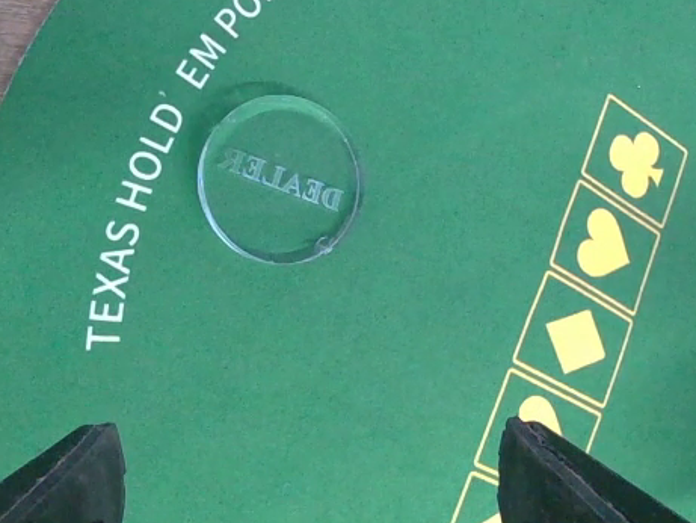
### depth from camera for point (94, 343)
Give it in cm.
It's about 19.0 cm away.

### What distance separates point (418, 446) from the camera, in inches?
I'd say 9.4 in.

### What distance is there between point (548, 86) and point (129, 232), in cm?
About 19.0 cm.

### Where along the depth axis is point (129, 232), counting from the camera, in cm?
Roughly 19.4 cm from the viewpoint.

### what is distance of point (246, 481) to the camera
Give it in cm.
That's 21.0 cm.

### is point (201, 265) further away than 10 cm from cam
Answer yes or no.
yes

